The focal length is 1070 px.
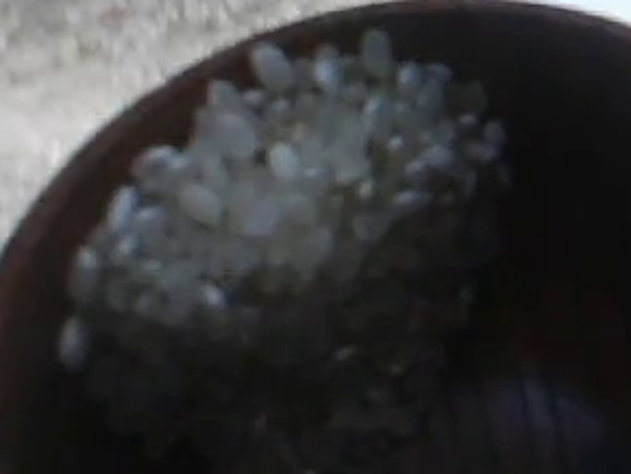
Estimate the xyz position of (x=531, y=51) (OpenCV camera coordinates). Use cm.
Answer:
(2.3, -2.0, 11.1)

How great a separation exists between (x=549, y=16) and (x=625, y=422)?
50mm

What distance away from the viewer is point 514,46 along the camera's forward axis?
112 millimetres

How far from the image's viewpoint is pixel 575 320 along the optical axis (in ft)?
0.426

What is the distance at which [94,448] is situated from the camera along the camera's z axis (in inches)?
4.12

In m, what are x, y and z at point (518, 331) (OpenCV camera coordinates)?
(0.025, 0.012, 0.133)

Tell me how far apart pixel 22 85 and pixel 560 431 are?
0.124 meters

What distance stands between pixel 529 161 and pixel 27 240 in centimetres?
5.5

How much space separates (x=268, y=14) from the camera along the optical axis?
21.9cm

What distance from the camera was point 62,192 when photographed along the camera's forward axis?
10.2cm

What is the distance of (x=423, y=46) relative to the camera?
0.113 meters

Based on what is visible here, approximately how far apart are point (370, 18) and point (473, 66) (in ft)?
0.041

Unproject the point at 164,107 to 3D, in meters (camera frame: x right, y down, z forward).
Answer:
(-0.015, -0.013, 0.109)

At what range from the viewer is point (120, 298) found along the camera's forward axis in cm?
10.2

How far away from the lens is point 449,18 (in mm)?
111

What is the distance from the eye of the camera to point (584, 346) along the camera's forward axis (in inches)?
5.10
